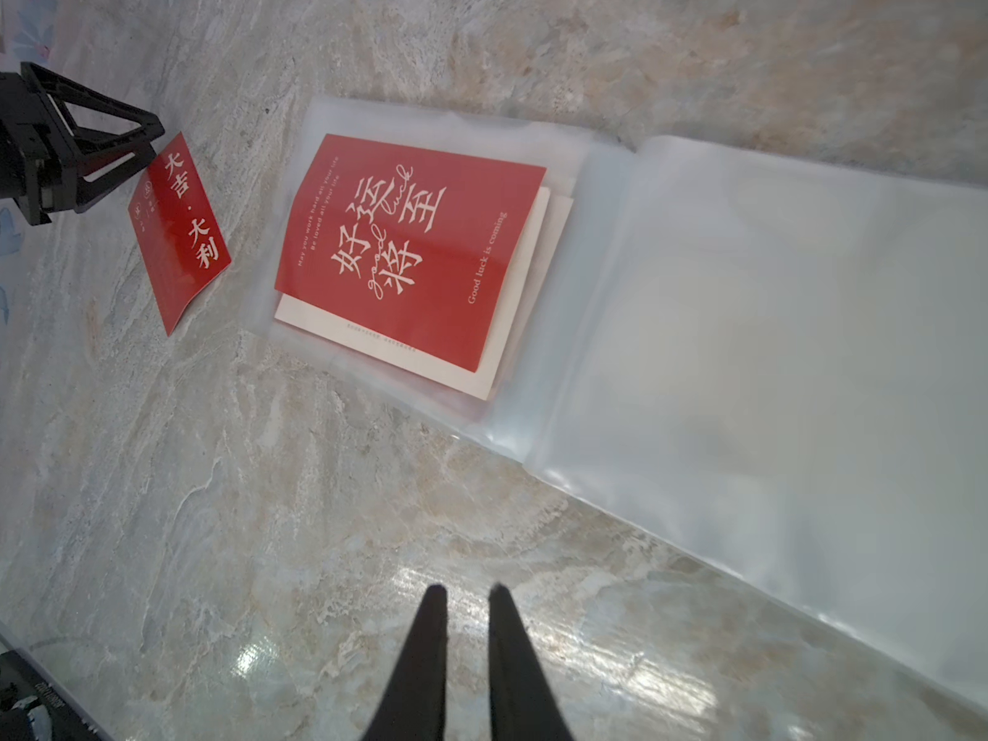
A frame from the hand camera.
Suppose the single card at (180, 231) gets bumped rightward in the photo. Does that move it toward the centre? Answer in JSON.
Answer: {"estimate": "yes"}
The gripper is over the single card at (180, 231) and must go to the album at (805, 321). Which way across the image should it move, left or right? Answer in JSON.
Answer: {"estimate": "right"}
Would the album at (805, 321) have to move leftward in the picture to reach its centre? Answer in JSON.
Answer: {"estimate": "yes"}
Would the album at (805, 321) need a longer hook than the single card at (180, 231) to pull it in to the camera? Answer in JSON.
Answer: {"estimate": "no"}
